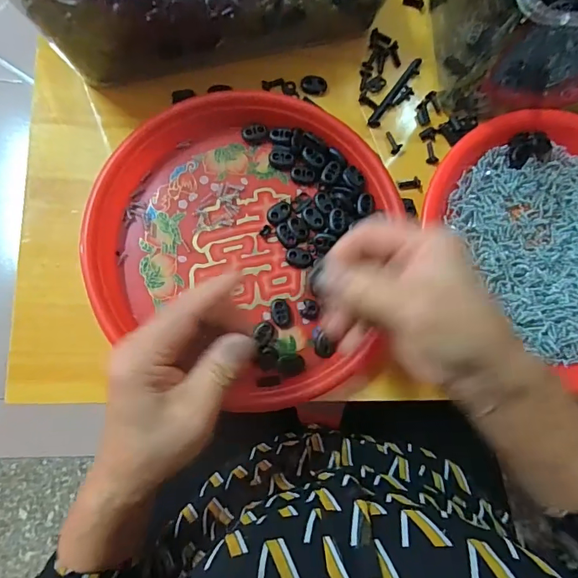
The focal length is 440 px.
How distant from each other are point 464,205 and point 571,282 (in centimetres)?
10.4

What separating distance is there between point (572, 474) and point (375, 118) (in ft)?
0.976

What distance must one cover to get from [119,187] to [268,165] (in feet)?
0.386

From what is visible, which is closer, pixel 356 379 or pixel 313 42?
pixel 356 379

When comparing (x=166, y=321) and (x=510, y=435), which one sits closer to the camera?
(x=166, y=321)

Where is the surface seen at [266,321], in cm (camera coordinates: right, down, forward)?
(-1.8, 2.5, 34.5)

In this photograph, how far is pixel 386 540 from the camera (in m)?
0.217

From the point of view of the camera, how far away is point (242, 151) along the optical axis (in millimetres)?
363

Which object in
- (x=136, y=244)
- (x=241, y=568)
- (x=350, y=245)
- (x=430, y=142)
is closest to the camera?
(x=241, y=568)

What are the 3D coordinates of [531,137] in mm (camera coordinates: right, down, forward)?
(205, -129, 375)

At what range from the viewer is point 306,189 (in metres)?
0.364

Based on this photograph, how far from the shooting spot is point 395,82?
0.387m

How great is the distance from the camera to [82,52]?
0.319 metres

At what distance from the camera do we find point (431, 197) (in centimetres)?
35.6

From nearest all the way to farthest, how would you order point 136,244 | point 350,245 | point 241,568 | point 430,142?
point 241,568 < point 350,245 < point 136,244 < point 430,142

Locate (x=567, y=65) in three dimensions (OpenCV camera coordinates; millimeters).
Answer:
(234, -187, 372)

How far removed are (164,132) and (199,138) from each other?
0.093ft

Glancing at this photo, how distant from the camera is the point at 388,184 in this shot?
347 millimetres

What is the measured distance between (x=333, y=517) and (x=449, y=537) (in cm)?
5.7

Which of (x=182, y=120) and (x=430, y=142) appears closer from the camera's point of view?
(x=182, y=120)

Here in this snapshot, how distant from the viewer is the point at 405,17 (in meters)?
0.400

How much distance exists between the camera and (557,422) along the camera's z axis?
0.250 metres

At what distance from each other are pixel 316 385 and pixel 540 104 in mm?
306
